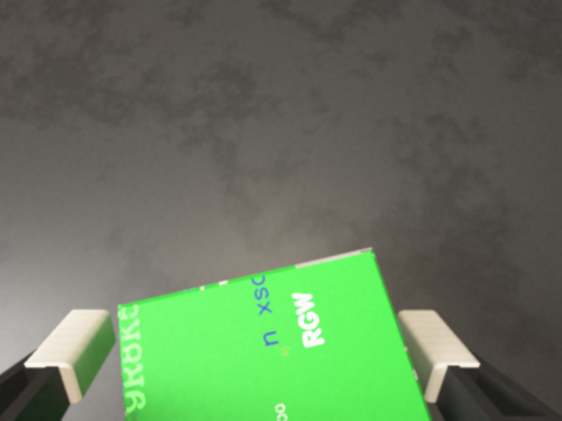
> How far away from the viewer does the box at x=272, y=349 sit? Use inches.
Roughly 2.2in.
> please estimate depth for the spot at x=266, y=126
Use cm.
12.2cm.
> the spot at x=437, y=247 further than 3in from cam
Yep
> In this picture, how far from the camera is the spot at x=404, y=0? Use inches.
Close to 5.7in.
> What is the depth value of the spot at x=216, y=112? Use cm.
That's 12.4cm.
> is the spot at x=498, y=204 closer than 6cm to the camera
Nope
